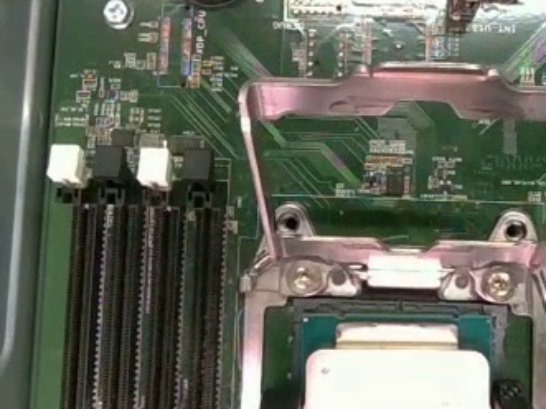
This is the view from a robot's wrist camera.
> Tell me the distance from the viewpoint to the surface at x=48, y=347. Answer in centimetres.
17.1 cm.
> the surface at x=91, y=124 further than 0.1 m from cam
Yep.
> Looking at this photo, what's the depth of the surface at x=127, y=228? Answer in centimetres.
16.7 cm.
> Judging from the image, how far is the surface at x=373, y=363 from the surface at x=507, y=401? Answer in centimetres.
3.1 cm.
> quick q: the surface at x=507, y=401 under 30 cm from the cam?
Yep.
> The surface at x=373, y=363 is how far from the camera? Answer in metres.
0.153 m.
